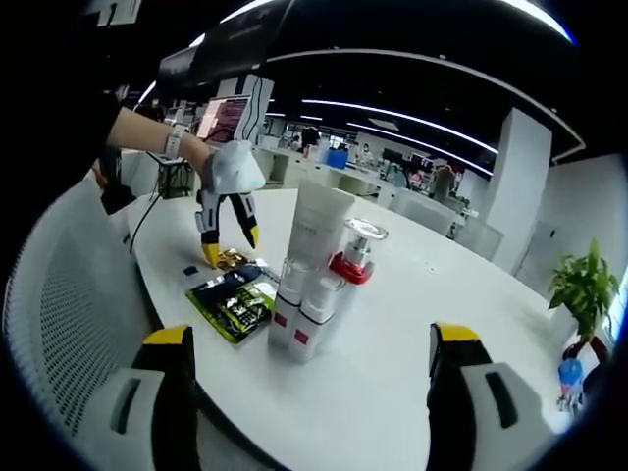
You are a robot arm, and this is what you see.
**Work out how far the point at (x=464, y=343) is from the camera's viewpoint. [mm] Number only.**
66

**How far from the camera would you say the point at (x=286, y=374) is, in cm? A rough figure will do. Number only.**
19

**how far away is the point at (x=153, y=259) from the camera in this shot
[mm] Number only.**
285

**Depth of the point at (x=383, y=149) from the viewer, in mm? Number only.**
4774

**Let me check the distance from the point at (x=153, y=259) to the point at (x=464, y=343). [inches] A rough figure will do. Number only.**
16

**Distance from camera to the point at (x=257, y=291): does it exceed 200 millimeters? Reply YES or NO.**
YES.

